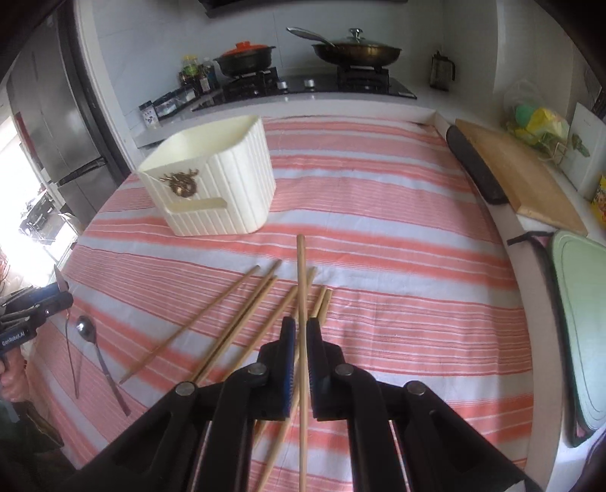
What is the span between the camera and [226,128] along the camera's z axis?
0.297 m

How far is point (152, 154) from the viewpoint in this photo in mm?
263

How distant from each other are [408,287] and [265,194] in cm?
21.7

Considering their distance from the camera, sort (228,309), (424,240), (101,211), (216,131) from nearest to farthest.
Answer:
(228,309) < (424,240) < (216,131) < (101,211)

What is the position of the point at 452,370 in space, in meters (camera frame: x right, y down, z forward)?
(0.147, 0.104, 0.170)

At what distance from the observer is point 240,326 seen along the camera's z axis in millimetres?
225

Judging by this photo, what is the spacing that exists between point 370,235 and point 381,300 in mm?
87

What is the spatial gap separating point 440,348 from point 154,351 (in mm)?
305

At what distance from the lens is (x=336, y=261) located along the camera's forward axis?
0.261m

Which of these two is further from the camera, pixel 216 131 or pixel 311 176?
pixel 311 176

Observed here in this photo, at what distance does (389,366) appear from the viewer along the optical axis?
0.186 m

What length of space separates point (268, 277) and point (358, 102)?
20.57 inches

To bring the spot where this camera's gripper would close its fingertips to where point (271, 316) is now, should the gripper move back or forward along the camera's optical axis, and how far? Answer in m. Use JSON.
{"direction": "forward", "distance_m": 0.101}

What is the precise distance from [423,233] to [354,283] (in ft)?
0.401

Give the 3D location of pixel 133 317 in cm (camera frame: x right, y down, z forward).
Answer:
(-21.9, 7.4, 24.5)

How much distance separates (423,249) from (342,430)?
0.219m

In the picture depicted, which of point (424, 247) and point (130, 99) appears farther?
point (130, 99)

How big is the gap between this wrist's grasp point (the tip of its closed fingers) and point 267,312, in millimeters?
111

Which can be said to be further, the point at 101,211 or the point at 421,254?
the point at 101,211

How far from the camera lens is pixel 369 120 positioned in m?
0.500

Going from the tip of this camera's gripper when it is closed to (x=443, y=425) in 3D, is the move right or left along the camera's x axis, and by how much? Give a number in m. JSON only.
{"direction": "right", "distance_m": 0.042}

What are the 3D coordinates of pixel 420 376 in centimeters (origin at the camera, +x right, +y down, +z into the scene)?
(11.1, 10.5, 17.4)

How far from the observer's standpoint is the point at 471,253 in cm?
24.3

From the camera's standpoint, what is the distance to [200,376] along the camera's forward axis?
19.7 centimetres

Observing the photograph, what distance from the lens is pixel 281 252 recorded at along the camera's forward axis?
0.278 meters

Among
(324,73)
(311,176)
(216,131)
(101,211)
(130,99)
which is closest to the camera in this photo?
(216,131)

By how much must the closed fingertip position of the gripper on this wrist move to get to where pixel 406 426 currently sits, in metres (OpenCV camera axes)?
(0.033, 0.015, -0.075)
